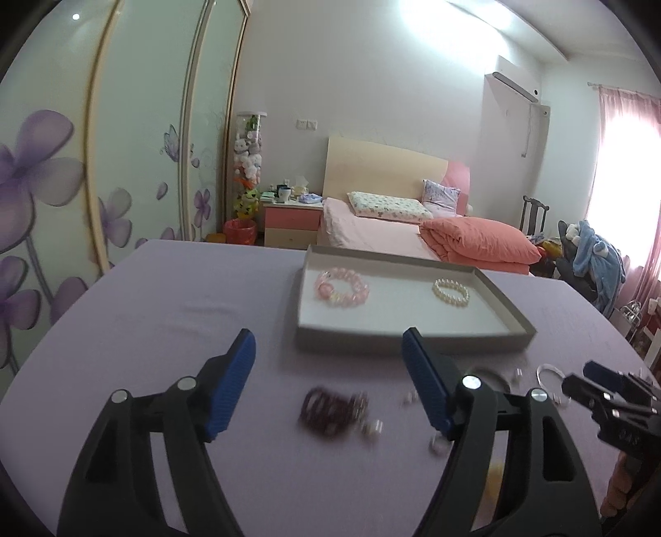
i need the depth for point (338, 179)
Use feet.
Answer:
7.1 feet
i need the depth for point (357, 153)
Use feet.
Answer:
6.8 feet
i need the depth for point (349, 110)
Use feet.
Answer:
6.4 feet
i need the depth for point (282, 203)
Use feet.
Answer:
6.4 feet
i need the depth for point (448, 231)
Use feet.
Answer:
4.4 feet
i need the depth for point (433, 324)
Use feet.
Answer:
1.1 feet
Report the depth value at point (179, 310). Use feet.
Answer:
0.9 feet
